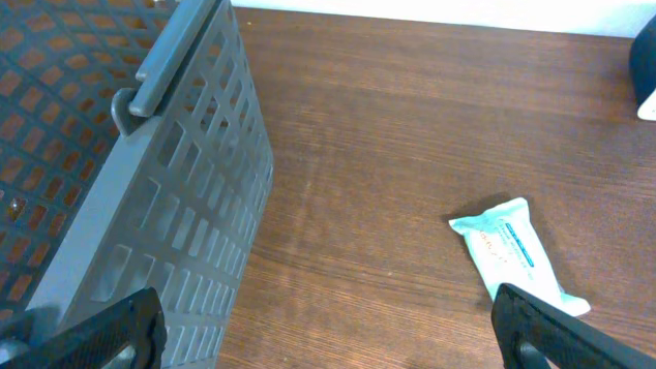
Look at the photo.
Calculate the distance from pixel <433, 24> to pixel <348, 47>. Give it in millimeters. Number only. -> 139
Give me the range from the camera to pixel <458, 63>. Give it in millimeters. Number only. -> 488
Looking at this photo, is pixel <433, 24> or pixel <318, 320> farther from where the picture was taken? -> pixel <433, 24>
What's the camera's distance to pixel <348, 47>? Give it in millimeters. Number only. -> 532
